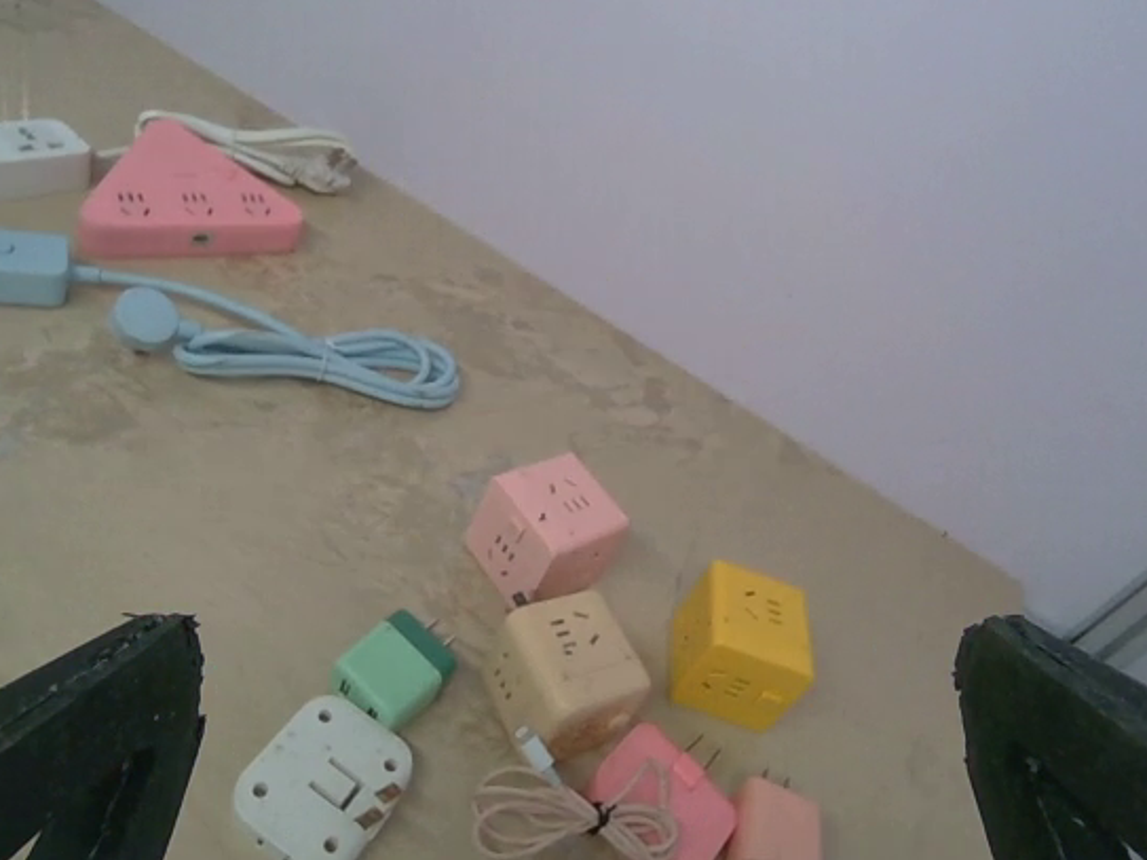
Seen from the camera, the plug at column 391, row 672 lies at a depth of 0.38 metres.
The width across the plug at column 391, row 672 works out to 0.04 metres.
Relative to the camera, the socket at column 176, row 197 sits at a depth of 0.58 metres.
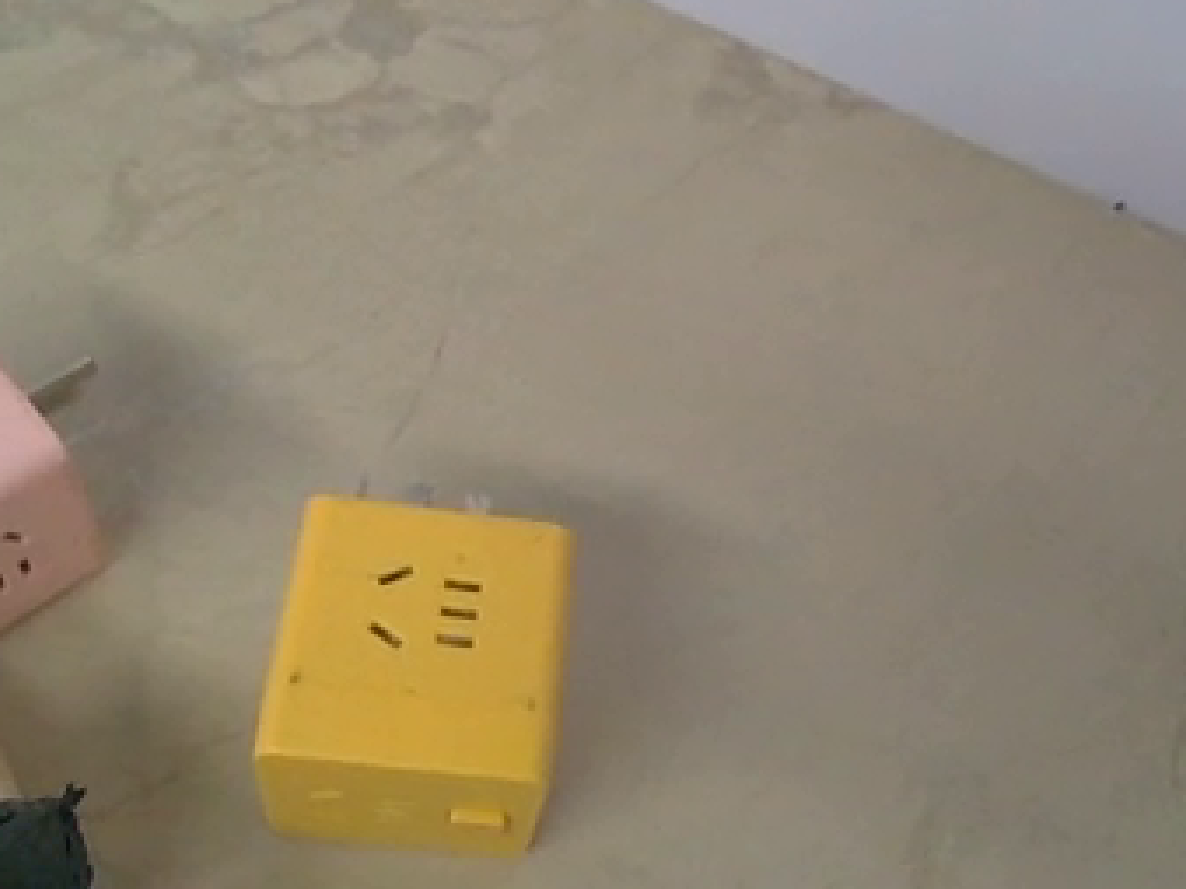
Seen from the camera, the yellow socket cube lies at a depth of 0.28 metres.
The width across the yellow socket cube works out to 0.06 metres.
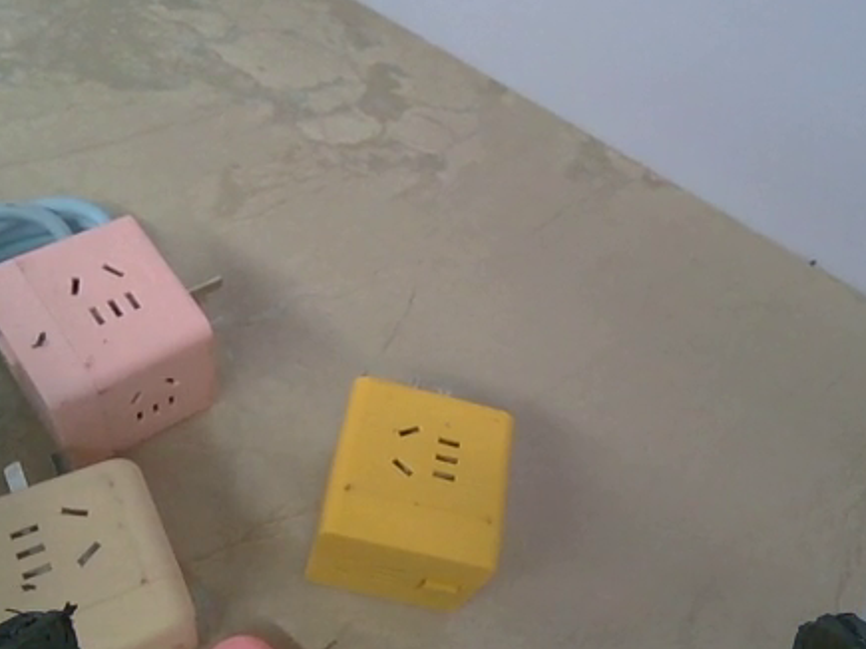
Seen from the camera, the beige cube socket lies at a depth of 0.23 metres.
